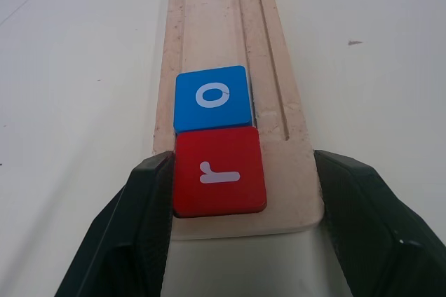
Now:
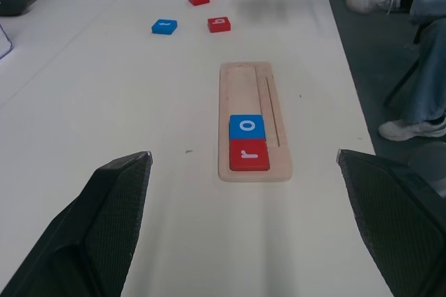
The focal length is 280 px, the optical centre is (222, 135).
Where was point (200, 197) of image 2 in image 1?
[403, 126]
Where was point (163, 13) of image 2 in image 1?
out of view
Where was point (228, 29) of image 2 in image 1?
out of view
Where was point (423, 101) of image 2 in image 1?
out of view
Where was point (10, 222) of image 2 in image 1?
[68, 136]
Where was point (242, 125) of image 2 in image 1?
moved
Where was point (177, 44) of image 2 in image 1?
out of view
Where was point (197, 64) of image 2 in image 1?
out of view
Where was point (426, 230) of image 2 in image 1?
on the gripper
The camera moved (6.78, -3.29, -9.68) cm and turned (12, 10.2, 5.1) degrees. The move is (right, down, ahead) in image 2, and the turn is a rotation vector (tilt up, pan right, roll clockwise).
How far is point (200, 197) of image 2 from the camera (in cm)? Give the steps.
Same point in image 1: (403, 126)
Lens distortion: small
Without the rotation = (403, 126) rotated by (-12, -10.2, -5.1) degrees = (341, 171)
Disparity in x = 341 − 200 = 141 px
Pixels from centre = 341 − 222 = 119 px
Depth = (focal length × move right − pixels from centre × move ahead) ÷ disparity = (280 × 6.78 − 119 × (-9.68)) ÷ 141 = (1898.4 − (-1151.92)) ÷ 141 = 3050.32 ÷ 141 = 21.6 cm
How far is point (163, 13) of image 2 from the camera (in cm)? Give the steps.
Same point in image 1: out of view, so can't triangulate
Depth ≈ 44.8 cm
